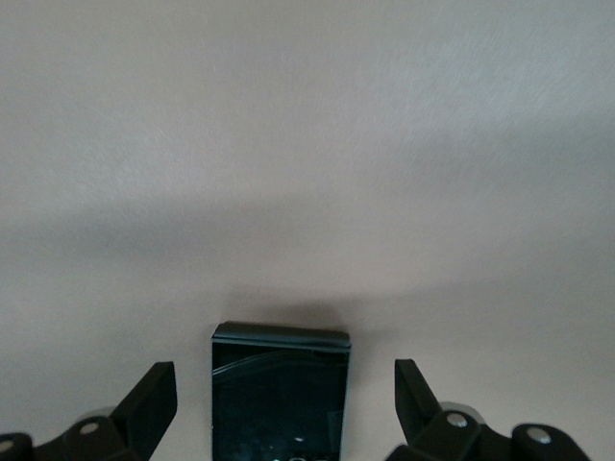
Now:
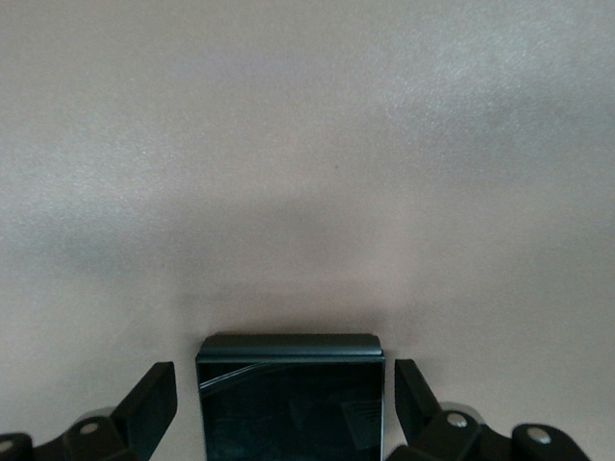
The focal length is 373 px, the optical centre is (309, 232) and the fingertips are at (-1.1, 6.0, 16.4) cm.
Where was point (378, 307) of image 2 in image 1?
[352, 302]
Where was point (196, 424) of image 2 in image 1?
[206, 411]
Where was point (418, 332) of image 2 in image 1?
[384, 323]
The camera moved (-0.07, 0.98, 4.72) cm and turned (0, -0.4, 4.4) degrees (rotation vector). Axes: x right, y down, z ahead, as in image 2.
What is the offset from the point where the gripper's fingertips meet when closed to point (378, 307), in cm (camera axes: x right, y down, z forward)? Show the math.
Match in image 1: (352, 302)
Lens distortion: small
With the camera's turn undone = (352, 302) rotated by (0, 0.4, -4.4) degrees = (360, 298)
Disparity in x = 360 - 378 = -18 px
Pixels from centre = 360 - 309 = 51 px
Depth = (focal length * move right - pixels from centre * move ahead) / disparity = (373 * (-0.07) - 51 * 4.72) / (-18) = (-26.11 - 240.72) / (-18) = -266.83 / (-18) = 14.8 cm
Right of the camera = (x - centre x) * depth / focal length = (378 - 309) * 14.8 / 373 = 2.7 cm
Down from the camera = (y - centre y) * depth / focal length = (307 - 232) * 14.8 / 373 = 3.0 cm
From the fingertips = (right, down, depth) - fingertips = (2.7, 3.0, 14.8) - (-1.1, 6.0, 16.4) = (3.8, -3.0, -1.6) cm
Between the fingers? no
